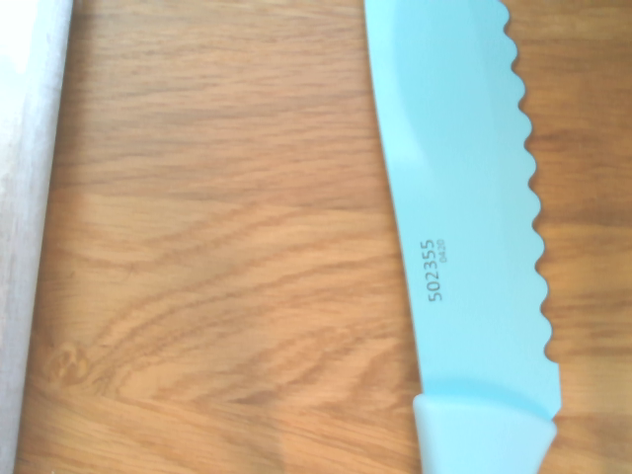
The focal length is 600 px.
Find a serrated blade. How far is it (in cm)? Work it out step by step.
Location: (455, 128)
Opposite edges: (397, 219), (536, 198)
Span in pixels = √((536 - 397)² + (219 - 198)²) = 141 px
Actual span ≈ 3.4 cm
Depth = focal length · actual span / span in pixels = 600 · 3.4 / 141 = 14.5 cm
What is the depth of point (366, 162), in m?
0.147
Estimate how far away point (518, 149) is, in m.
0.146
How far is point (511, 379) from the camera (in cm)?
13.7
